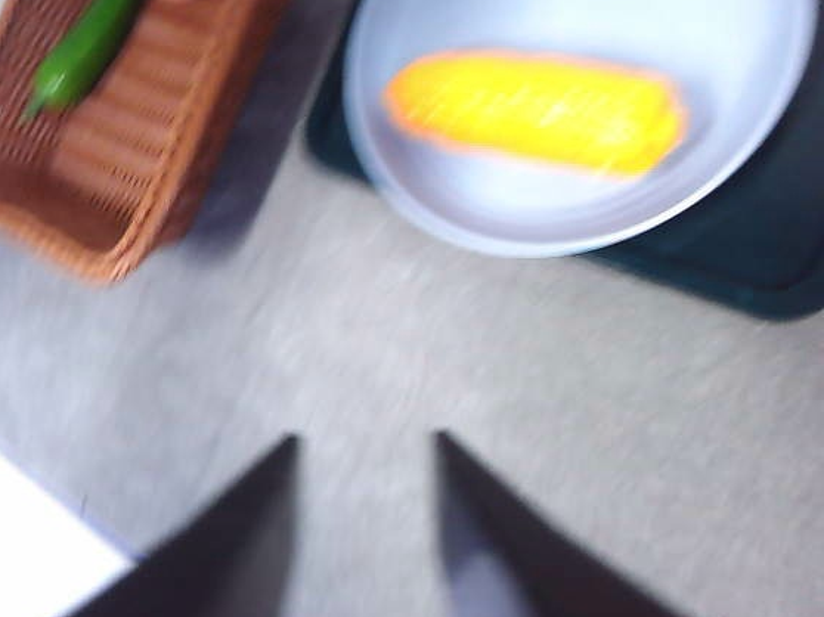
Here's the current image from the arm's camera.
- If the image gets a direction arrow showing which way the corn must move to reach the gripper, does it point right or left?
A. left
B. right
- A
- Drag the corn horizontally toward the nearest side edge of the frame. Which of its sides is at the back, right or left?
A. left
B. right
- A
- Moving the corn and the green pepper at (x=71, y=71) only sideways so that one eclipses the other as seen from the camera, which does the eclipsing, the green pepper at (x=71, y=71) or the corn?
A. the green pepper
B. the corn
- B
- In the OpenGL convention, where the camera looks down the negative z axis, which object has a z value nearer to zero, the green pepper at (x=71, y=71) or the corn?
A. the green pepper
B. the corn
- B
